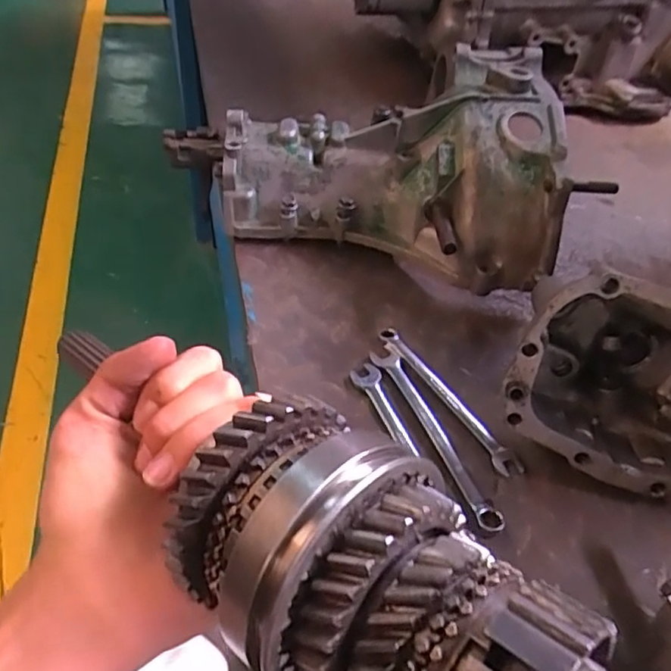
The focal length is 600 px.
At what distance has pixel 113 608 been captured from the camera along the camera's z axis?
0.203 metres

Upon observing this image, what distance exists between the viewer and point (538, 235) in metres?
0.509

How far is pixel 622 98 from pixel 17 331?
1.367 meters

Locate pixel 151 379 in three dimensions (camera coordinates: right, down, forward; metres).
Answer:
(-0.073, 0.017, 0.238)

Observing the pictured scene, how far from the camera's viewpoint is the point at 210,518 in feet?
0.602

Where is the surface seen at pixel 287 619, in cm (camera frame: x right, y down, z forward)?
(-1.3, 7.6, 16.0)

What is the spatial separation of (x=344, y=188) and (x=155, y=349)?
35.8 cm

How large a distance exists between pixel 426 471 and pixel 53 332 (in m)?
1.454

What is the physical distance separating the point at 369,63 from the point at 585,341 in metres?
0.772

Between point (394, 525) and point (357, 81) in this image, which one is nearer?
point (394, 525)

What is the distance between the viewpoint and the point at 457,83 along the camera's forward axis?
0.558m

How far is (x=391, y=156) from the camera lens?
0.554m

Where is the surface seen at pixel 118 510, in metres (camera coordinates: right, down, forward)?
(-0.079, 0.063, 0.216)

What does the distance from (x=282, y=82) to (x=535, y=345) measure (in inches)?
32.70

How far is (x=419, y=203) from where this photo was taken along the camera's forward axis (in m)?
0.535

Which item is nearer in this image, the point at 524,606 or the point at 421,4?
the point at 524,606

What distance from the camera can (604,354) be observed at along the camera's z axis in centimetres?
42.7

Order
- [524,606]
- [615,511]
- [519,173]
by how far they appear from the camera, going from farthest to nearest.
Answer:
[519,173]
[615,511]
[524,606]

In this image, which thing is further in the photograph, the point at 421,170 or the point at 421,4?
the point at 421,4

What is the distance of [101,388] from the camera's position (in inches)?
9.66

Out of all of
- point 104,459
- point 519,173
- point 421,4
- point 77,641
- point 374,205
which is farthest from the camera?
point 421,4

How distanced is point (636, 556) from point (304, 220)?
38.1 cm

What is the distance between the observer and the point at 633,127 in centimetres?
84.1
